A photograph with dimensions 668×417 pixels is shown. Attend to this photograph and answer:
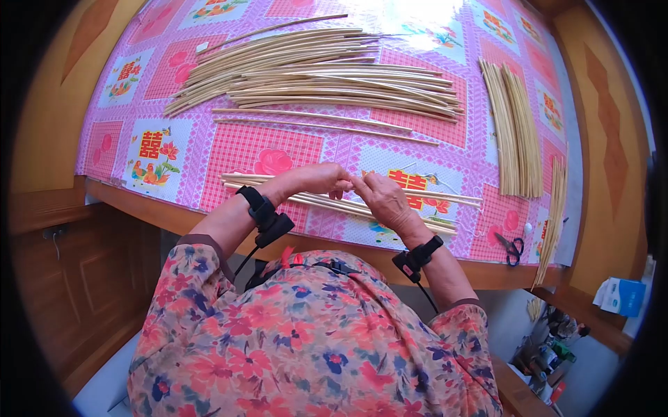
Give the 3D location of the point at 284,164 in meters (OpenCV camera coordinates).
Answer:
(-0.120, -0.100, 0.497)

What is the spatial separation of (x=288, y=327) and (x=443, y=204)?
19.39 inches

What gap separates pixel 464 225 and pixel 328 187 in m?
0.42

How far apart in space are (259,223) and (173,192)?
0.39 m

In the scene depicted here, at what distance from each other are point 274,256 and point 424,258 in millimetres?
365

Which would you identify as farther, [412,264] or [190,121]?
[190,121]

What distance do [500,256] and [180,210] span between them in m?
1.00

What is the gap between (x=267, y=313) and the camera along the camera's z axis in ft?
0.60

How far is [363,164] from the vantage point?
1.647 feet

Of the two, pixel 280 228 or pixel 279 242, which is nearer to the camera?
pixel 280 228

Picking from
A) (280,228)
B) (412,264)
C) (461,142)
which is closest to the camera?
(280,228)

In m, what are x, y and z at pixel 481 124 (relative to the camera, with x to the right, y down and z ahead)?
(0.458, -0.256, 0.514)

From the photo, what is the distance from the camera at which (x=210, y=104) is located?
46.7cm

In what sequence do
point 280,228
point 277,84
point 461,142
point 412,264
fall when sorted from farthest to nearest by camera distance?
point 461,142 → point 277,84 → point 412,264 → point 280,228

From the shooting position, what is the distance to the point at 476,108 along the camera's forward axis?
51.0 cm

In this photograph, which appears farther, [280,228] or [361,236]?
[361,236]

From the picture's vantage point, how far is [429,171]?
0.51 m

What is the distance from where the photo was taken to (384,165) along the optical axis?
1.661 ft

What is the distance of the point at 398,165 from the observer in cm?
50.9

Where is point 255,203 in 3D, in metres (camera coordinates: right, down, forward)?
(-0.116, -0.005, 0.299)

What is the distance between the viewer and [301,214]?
1.659 feet

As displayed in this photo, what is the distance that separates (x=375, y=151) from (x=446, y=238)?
0.31 metres

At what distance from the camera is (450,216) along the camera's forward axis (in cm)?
52.3
